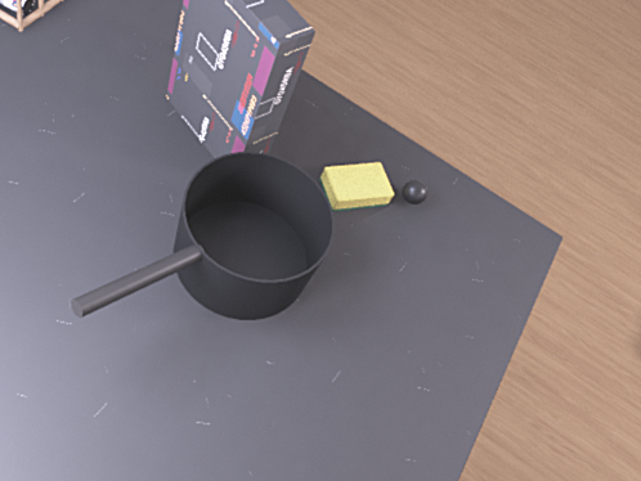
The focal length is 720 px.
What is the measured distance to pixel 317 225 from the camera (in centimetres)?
99.4

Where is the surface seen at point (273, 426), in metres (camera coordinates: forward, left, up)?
(0.897, 0.059, -0.231)

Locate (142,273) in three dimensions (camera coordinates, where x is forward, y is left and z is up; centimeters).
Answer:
(80.7, 20.2, -3.7)

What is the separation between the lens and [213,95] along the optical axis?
1.011 metres

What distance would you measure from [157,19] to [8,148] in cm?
36.7

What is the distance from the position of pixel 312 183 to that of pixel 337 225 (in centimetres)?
13.4

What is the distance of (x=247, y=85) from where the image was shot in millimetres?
933

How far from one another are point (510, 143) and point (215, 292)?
1.533 meters

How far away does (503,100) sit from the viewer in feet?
7.589

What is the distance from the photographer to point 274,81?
2.980 feet

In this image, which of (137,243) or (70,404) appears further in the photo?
(137,243)

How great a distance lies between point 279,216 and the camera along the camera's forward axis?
1061 mm

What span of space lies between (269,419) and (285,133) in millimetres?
473

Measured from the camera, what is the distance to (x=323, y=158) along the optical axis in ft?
3.775

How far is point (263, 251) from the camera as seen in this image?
102.0cm
